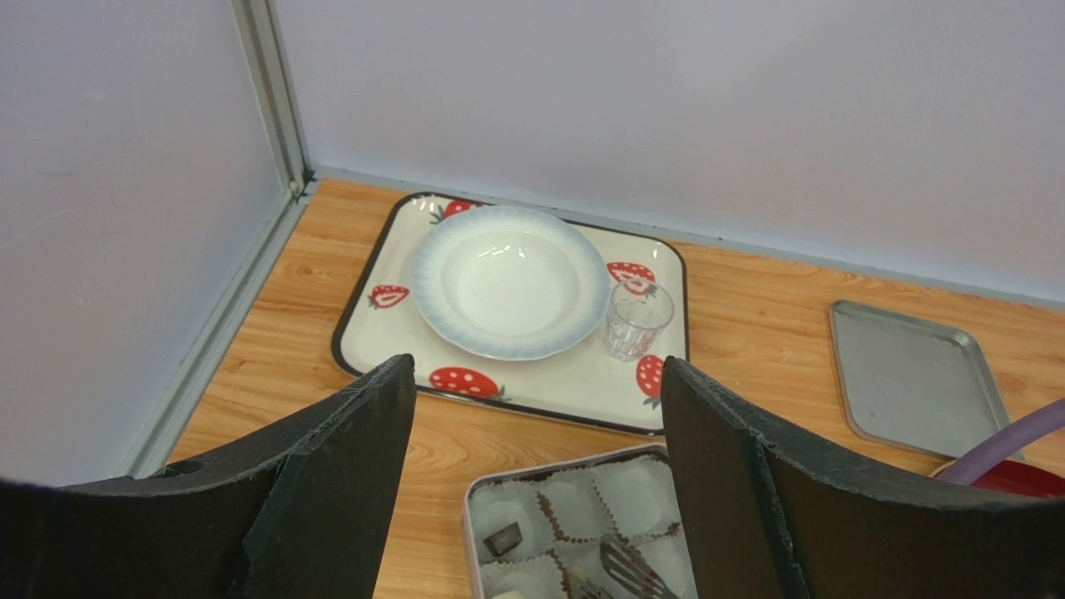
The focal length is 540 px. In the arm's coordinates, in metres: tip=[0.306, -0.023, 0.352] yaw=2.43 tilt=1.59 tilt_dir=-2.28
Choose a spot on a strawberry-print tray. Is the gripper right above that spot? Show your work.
Strawberry-print tray: at (582, 388)
Going straight down, the gripper lands: below the picture
Offset right in the picture ~ 0.090 m
Offset up in the picture ~ 0.207 m
Picture right, in the arm's axes = (cos(yaw), sin(yaw)) = (cos(2.43), sin(2.43)) = (-0.757, 0.653)
Picture up, in the arm's axes = (-sin(yaw), cos(yaw)) = (-0.653, -0.757)
Move = offset right * picture right + offset up * picture up = 0.090 * (-0.757, 0.653) + 0.207 * (-0.653, -0.757) = (-0.203, -0.098) m
Target = tip + move = (0.306, -0.023) + (-0.203, -0.098) = (0.103, -0.121) m
Distance to move = sqrt((-0.203)**2 + (-0.098)**2) = 0.225 m
Lined up (within 0.02 m)? 0.225 >= 0.02, so no
